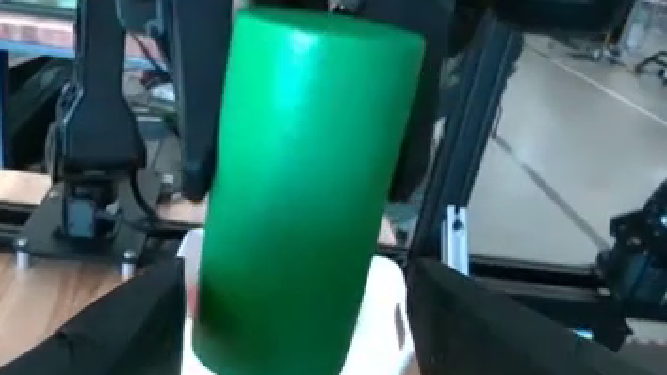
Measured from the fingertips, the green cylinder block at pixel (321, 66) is 4.2 centimeters away.
